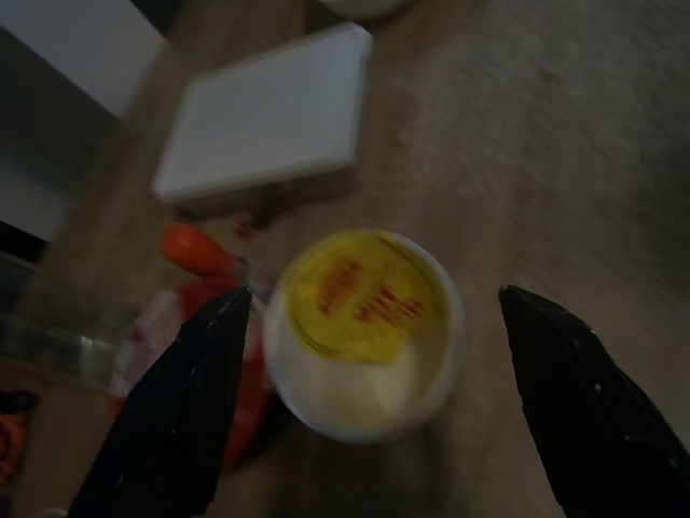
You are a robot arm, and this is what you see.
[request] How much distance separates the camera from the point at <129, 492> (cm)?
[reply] Approx. 6.0 cm.
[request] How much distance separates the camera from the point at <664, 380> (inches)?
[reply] Approx. 8.6 in.
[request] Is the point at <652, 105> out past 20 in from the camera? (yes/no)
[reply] No.
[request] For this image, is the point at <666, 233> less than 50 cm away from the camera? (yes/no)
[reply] Yes.
